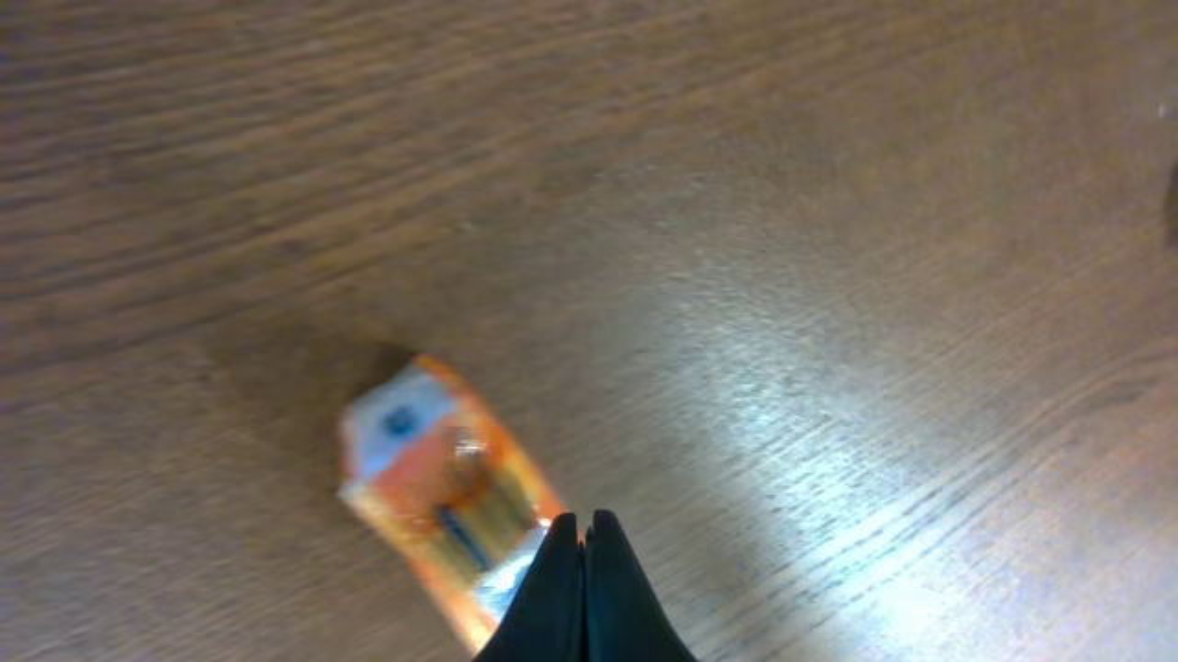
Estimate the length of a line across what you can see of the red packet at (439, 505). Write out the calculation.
True span ≈ 2.6 cm
Opposite edges: (393, 545), (516, 441)
Span in the image = √((516 − 393)² + (545 − 441)²) = 161 px
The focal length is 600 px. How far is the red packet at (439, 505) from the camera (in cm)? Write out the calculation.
Distance from the camera = focal length × true span / span in the image = 600 × 2.6 / 161 = 9.7 cm
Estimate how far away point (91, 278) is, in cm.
11.9
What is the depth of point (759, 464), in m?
0.186
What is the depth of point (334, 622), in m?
0.143
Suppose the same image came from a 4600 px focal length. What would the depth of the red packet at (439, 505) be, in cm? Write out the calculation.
Distance from the camera = focal length × true span / span in the image = 4600 × 2.6 / 161 = 74.3 cm
